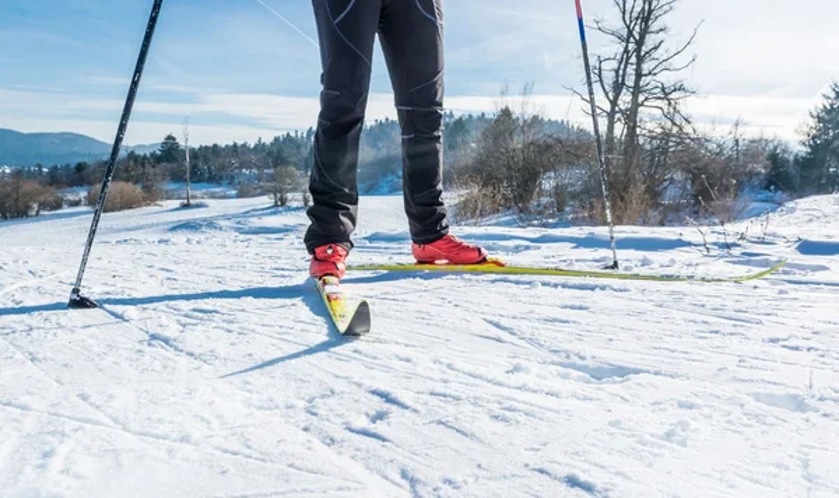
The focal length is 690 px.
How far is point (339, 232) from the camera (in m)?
2.291
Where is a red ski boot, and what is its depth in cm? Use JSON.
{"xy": [449, 252], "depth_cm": 265.4}
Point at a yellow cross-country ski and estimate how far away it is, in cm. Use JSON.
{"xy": [558, 272], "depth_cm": 246.2}
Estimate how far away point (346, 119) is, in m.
2.279
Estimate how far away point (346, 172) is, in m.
2.320
